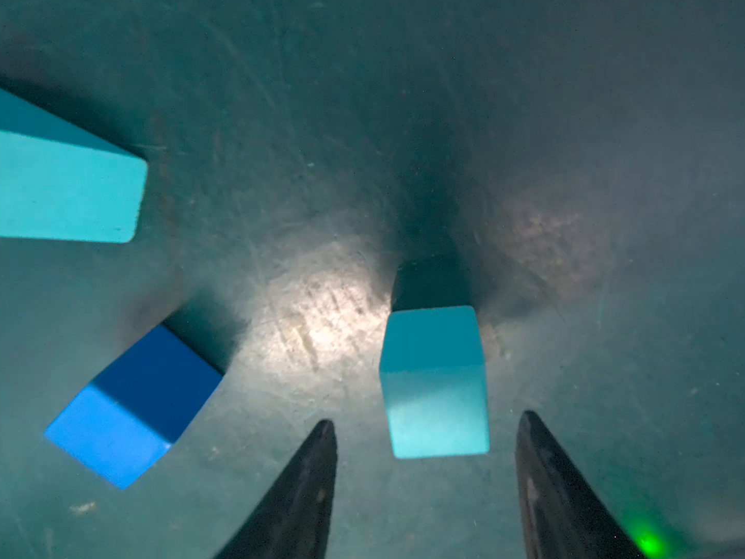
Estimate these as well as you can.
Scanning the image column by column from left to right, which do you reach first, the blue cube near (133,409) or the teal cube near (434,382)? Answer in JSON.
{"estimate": "the blue cube"}
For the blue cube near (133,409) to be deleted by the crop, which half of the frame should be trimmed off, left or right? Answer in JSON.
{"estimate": "left"}
